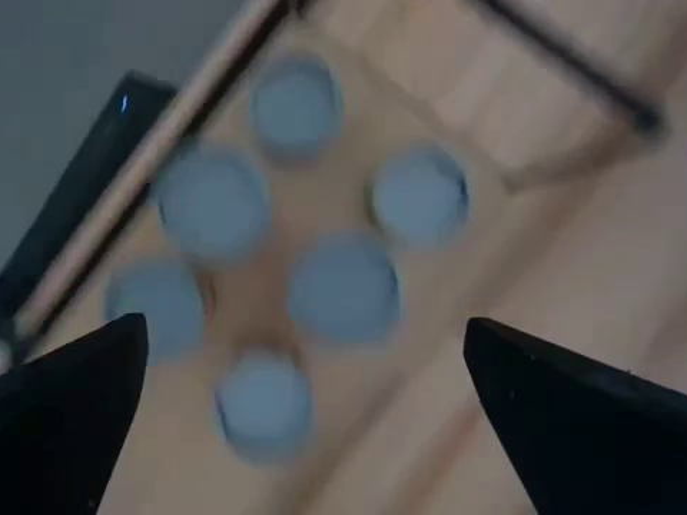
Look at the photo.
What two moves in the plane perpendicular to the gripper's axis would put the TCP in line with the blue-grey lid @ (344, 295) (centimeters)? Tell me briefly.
You'd move 2.7 cm right and 4.9 cm down.
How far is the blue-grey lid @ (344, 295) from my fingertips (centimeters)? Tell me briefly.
Looks like 14.8 cm.
